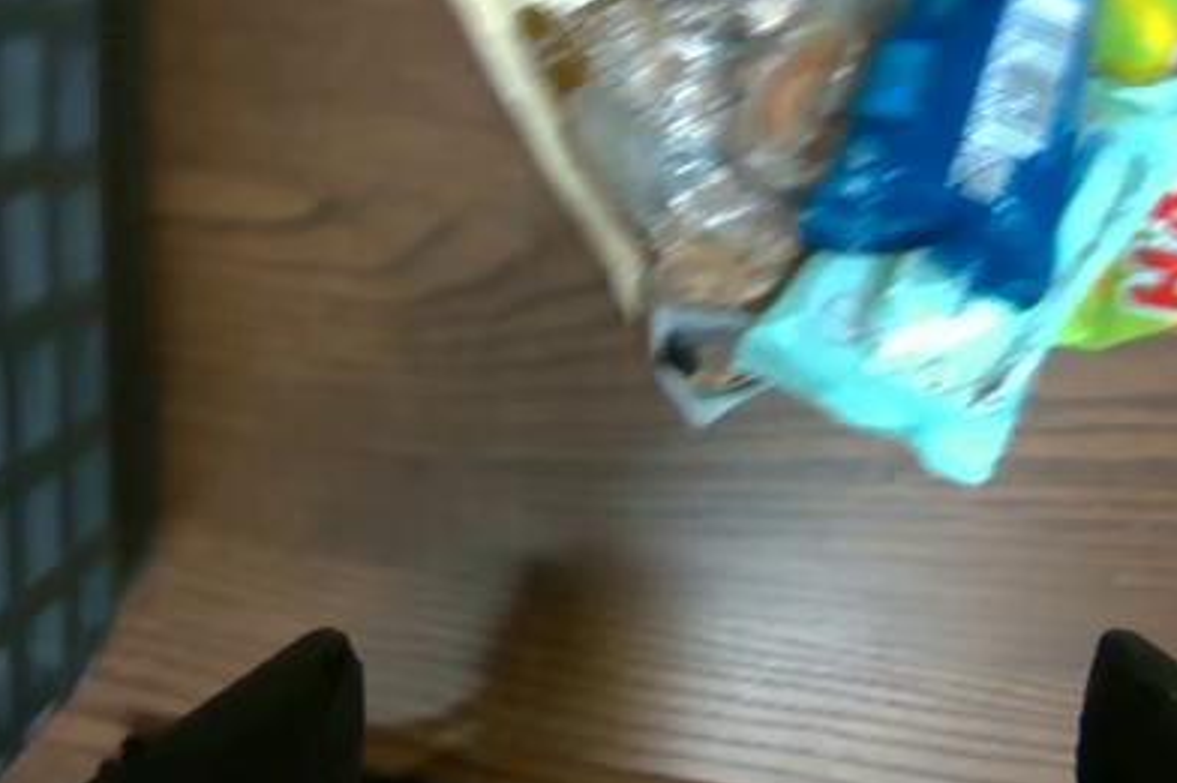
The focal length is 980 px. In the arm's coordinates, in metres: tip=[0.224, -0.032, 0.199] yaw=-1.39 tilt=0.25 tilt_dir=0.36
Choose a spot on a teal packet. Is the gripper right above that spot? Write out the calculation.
Teal packet: at (905, 352)
Spot straight below the gripper: (733, 322)
Gap right in the image ≈ 0.047 m
Gap up in the image ≈ -0.005 m
Image right, in the arm's axes = (cos(yaw), sin(yaw)) = (cos(-1.39), sin(-1.39)) = (0.180, -0.984)
Image up, in the arm's axes = (-sin(yaw), cos(yaw)) = (0.984, 0.180)
Move = gap right × image right + gap up × image up = 0.047 × (0.180, -0.984) + (-0.005) × (0.984, 0.180) = (0.004, -0.047) m
Target = tip + move = (0.224, -0.032) + (0.004, -0.047) = (0.228, -0.079) m
Length of the move = √(0.004² + (-0.047)²) = 0.047 m
Lined up (within 0.02 m)? 0.047 ≥ 0.02, so no
